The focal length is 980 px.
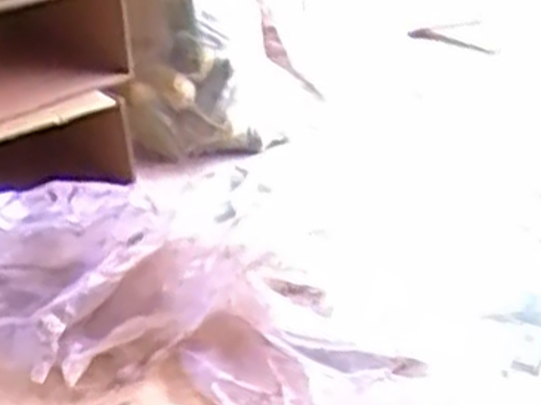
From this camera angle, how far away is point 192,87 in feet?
6.243

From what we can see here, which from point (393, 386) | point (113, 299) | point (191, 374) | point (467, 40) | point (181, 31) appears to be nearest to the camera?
point (393, 386)

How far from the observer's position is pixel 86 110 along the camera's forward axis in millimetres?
1786

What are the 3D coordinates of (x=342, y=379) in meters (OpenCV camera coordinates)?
(0.087, 0.215, 1.182)

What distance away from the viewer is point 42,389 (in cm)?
125.8

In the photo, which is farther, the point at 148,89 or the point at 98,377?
the point at 148,89

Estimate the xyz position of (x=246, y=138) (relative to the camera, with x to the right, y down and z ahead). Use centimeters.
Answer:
(-4.6, -12.6, 196.4)

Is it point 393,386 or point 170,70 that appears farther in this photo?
point 170,70

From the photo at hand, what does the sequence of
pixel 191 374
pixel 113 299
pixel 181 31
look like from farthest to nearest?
pixel 181 31 > pixel 113 299 > pixel 191 374

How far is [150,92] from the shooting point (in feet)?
6.419

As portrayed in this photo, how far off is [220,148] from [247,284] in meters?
0.629

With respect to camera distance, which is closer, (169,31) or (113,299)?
(113,299)

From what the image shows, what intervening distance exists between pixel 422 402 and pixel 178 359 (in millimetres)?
340

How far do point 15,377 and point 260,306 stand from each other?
32.4 centimetres

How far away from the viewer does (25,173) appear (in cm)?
182.6

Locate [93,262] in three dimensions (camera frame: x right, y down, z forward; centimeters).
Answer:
(-24.5, 8.5, 139.9)

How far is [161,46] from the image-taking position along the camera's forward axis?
1946 millimetres

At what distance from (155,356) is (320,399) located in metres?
0.265

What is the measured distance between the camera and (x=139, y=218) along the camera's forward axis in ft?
4.629

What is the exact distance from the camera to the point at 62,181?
153.5 centimetres

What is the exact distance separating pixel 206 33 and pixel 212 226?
45.6cm

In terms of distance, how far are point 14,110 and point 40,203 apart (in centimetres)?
19.7

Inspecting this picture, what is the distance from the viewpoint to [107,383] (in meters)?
1.268
